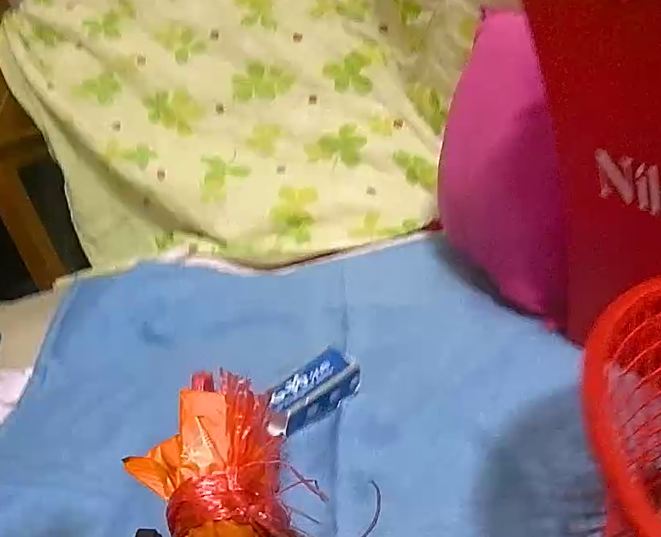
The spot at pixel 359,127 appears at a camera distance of 101 cm.
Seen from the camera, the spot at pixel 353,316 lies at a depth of 59 cm.
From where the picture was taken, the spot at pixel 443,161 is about 68 cm away.
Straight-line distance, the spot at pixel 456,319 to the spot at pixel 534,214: 15 cm.
